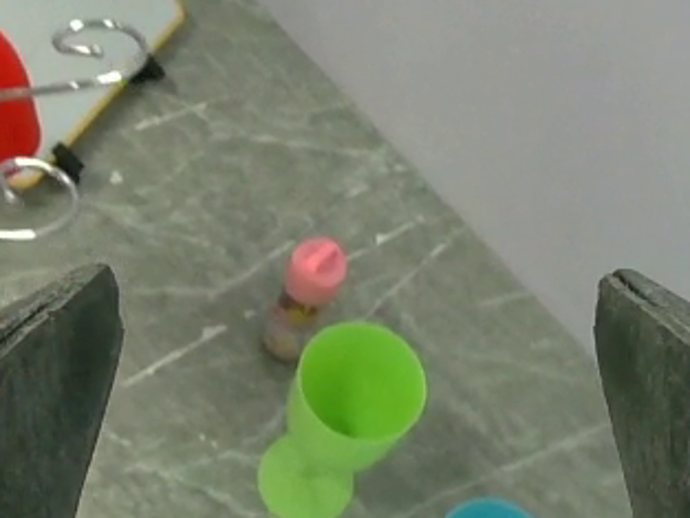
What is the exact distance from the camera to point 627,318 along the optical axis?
0.435 ft

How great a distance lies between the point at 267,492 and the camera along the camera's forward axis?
2.193 feet

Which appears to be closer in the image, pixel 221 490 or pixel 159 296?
pixel 221 490

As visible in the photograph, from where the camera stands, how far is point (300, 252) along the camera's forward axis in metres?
0.646

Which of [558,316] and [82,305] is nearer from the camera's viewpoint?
[82,305]

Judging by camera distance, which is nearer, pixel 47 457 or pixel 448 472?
pixel 47 457

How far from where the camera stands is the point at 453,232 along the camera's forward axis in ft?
2.827

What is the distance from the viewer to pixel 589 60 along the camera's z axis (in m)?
0.676

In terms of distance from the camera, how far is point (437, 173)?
0.876m

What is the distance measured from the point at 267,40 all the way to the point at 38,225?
0.342m

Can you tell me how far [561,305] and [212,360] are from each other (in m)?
0.329

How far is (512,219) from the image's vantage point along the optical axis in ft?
2.696

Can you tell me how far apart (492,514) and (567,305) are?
32.5 cm

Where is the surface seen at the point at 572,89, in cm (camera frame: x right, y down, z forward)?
(18.9, -14.1, 70.2)

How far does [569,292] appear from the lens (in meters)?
0.805

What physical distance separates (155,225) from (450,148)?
291 millimetres

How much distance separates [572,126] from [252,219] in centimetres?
30.1

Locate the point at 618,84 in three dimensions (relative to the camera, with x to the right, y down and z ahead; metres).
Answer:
(0.216, -0.137, 0.665)

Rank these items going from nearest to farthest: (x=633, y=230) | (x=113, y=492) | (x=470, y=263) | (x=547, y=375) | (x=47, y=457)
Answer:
(x=47, y=457)
(x=113, y=492)
(x=633, y=230)
(x=547, y=375)
(x=470, y=263)

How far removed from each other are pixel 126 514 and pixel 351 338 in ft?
0.691

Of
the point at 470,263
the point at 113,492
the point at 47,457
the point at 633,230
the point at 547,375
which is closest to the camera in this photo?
the point at 47,457

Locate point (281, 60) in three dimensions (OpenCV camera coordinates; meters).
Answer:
(-0.070, -0.218, 0.941)

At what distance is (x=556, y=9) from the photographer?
26.77 inches
